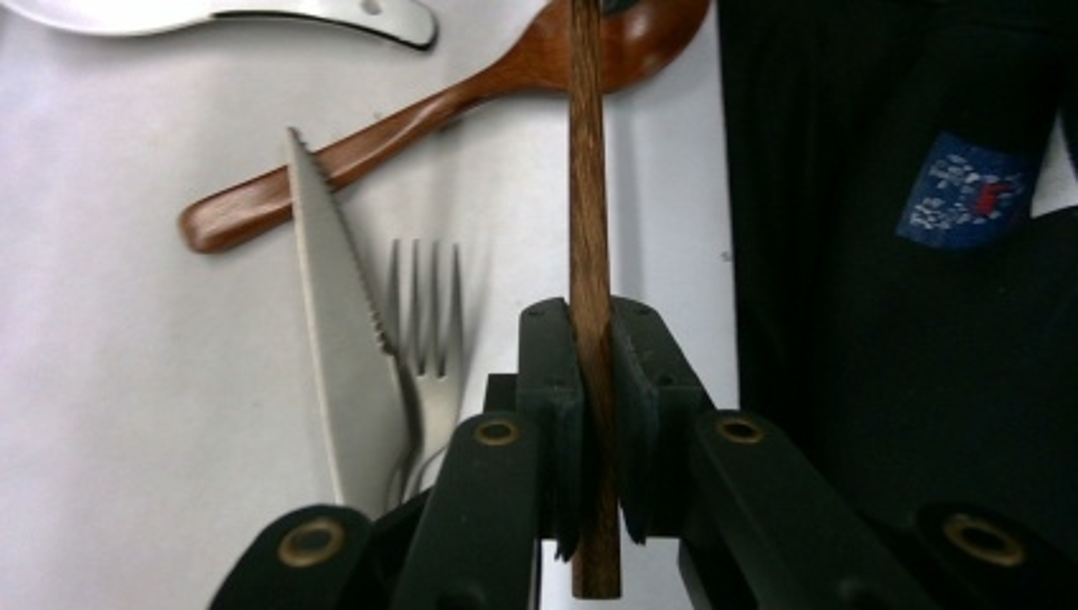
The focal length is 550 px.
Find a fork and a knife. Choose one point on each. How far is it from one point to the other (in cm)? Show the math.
Fork: at (428, 341), depth ≈ 16.5 cm
Knife: at (357, 372), depth ≈ 14.9 cm
Difference in the image plane ≈ 1.8 cm
Depth difference = 16.5 - 14.9 = 1.6 cm
Distance = √(difference in the image plane² + depth difference²) = √(1.8² + 1.6²) = 2.4 cm
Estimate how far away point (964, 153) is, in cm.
20.6
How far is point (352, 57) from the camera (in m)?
0.19
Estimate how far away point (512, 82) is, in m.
0.17
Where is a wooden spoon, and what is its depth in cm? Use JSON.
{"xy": [649, 31], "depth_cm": 17.4}
